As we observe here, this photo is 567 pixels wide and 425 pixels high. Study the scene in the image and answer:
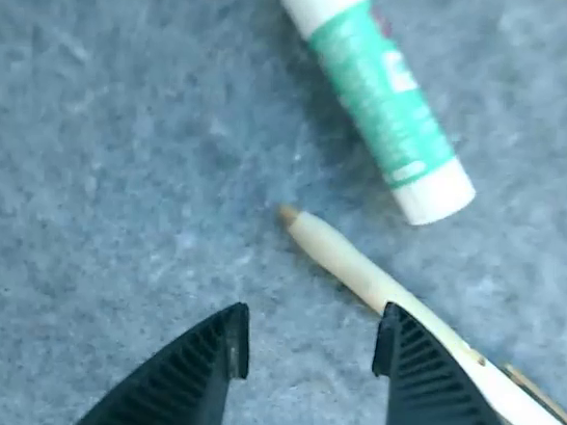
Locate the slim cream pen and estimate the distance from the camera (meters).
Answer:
[376, 280], 0.138 meters

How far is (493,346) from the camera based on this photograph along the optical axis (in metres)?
0.15

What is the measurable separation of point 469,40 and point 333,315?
92 millimetres

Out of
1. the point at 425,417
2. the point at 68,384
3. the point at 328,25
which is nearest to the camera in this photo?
the point at 425,417

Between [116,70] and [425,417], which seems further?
[116,70]

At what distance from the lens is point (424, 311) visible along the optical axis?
138mm

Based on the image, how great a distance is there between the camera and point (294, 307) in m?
0.14

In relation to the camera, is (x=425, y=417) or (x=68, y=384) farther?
(x=68, y=384)

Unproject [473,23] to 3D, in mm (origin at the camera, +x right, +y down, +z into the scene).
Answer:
(56, -55, 140)

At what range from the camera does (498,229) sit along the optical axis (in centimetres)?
14.7

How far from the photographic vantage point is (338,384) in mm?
149

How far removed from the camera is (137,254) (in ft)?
0.46

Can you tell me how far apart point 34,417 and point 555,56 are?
0.637 ft

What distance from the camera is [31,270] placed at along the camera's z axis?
0.459 feet

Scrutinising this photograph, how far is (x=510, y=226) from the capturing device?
14.7 centimetres

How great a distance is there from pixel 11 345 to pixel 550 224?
171 mm

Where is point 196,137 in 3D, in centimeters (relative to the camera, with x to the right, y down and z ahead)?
(-2.6, -2.2, 13.9)

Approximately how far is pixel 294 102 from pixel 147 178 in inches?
1.92
